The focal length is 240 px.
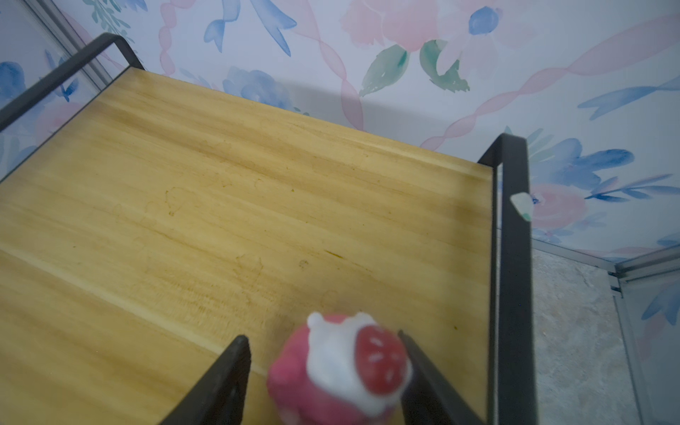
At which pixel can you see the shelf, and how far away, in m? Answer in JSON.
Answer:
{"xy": [220, 205], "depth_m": 0.142}

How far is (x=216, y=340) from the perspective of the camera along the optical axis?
0.110m

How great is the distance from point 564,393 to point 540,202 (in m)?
0.298

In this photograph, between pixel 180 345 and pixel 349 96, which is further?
pixel 349 96

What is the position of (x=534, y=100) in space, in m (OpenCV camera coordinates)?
(0.284, -0.139, 0.318)

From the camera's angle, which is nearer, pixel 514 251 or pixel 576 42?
pixel 514 251

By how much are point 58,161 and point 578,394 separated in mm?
702

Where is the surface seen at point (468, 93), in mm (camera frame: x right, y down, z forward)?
(208, -156, 336)

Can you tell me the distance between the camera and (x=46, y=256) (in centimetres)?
12.8

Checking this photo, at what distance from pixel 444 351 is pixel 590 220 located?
0.553 m

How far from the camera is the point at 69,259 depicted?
127 millimetres

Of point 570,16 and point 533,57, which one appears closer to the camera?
point 570,16

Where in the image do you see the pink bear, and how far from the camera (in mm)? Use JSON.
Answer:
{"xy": [342, 371], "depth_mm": 70}

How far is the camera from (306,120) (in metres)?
0.173

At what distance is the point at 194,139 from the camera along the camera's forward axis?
0.542ft

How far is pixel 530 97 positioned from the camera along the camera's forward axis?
31.6cm

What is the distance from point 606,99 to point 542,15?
0.451 feet

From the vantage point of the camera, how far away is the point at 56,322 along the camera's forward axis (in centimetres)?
11.4

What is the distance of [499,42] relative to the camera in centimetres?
28.2
